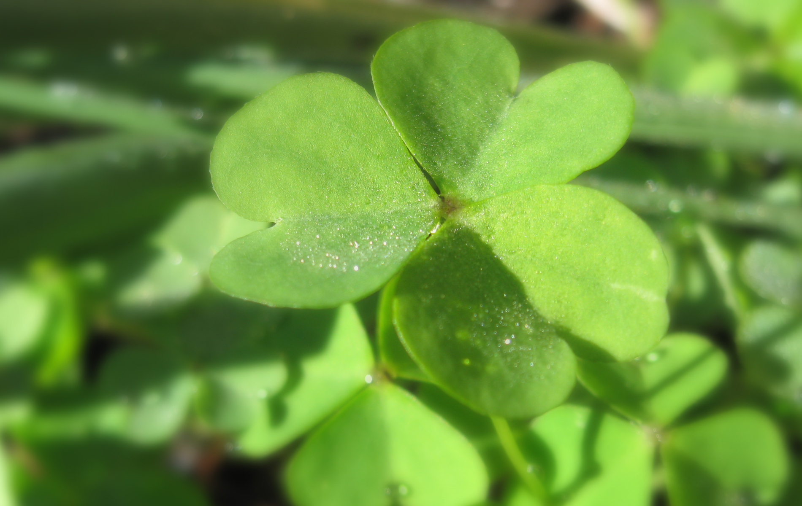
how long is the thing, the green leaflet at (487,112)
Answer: My estimate is 1.4 cm.
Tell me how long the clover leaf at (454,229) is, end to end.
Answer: My estimate is 2.5 cm.
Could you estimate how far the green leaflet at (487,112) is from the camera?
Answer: Roughly 5.7 cm.
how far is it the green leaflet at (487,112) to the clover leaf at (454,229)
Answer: roughly 0.8 cm
